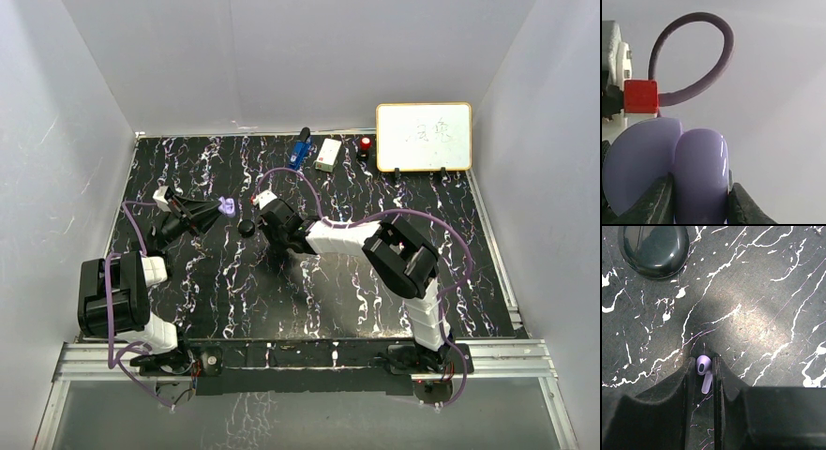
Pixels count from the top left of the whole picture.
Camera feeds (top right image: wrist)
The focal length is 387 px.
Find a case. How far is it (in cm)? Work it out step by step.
Position in the image: (691, 162)
Opposite edges: (674, 185), (729, 185)
Span in the image = 729 − 674 = 55 px
Real span ≈ 1.9 cm
Depth = focal length × real span / span in the image = 387 × 1.9 / 55 = 13.4 cm
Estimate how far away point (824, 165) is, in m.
0.966
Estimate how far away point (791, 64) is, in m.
0.925
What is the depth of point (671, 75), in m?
0.891
